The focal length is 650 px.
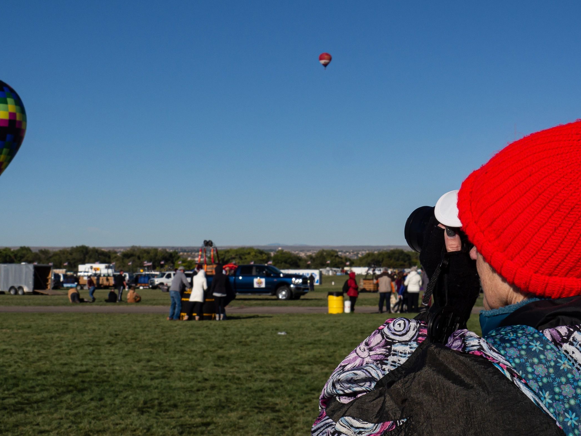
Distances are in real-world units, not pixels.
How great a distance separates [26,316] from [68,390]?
13625 mm

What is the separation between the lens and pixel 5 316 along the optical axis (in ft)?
68.0

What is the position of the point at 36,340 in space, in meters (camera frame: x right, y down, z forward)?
(-5.21, 2.53, 13.55)

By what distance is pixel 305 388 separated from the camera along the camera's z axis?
8.10 metres

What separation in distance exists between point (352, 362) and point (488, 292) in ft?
1.26

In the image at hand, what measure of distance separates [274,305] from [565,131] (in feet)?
88.6

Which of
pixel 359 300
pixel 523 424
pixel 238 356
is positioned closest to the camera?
pixel 523 424

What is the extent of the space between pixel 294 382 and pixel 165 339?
19.0 feet

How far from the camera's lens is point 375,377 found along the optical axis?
48.6 inches

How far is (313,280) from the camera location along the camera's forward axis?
5272cm

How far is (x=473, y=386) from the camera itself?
1101 mm

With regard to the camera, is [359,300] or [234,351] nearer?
[234,351]

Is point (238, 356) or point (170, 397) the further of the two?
point (238, 356)

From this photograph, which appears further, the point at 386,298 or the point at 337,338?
the point at 386,298

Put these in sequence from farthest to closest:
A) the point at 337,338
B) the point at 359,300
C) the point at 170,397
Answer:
the point at 359,300 > the point at 337,338 > the point at 170,397

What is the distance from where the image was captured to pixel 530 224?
129cm

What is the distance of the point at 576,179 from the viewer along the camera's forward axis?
1.28 metres

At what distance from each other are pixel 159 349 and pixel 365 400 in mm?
11240

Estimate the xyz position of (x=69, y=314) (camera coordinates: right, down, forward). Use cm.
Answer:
(-723, 316, 2160)

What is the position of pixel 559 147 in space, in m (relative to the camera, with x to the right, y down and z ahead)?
(0.55, -0.14, 1.33)

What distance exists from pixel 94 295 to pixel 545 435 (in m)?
41.7

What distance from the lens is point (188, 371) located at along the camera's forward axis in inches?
375

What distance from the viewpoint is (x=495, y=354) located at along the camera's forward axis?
3.71 ft
